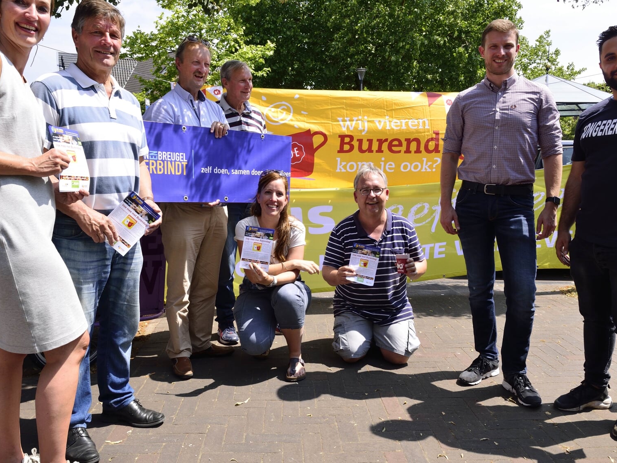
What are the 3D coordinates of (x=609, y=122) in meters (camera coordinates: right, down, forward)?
(1.69, -0.61, 2.99)

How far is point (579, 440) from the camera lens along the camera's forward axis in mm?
2910

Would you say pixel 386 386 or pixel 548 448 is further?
pixel 386 386

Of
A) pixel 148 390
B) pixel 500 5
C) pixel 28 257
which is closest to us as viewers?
pixel 28 257

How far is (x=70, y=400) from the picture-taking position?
2.30m

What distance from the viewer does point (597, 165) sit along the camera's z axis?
3.05 m

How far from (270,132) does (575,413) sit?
13.3 ft

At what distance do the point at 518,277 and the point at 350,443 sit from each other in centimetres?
152

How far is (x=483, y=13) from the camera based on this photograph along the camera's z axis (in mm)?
21556

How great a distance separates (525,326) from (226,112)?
2.87m

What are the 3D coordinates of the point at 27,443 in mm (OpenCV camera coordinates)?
(-1492, 1122, 2807)

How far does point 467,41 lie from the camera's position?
2149cm

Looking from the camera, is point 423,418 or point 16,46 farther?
point 423,418

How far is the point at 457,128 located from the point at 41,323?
285 cm

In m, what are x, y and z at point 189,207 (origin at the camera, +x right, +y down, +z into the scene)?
(-0.88, -0.18, 3.91)

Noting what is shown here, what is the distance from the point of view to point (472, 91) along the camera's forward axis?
3.62 meters

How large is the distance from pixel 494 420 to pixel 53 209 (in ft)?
8.67

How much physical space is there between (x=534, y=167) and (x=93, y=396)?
3.24m

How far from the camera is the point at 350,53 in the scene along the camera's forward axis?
2085 centimetres

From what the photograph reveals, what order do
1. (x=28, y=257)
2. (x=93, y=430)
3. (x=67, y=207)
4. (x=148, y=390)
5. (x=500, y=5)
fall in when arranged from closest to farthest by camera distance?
1. (x=28, y=257)
2. (x=67, y=207)
3. (x=93, y=430)
4. (x=148, y=390)
5. (x=500, y=5)

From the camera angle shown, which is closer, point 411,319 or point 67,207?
point 67,207

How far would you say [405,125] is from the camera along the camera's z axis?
247 inches

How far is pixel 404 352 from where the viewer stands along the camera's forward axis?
12.9 ft
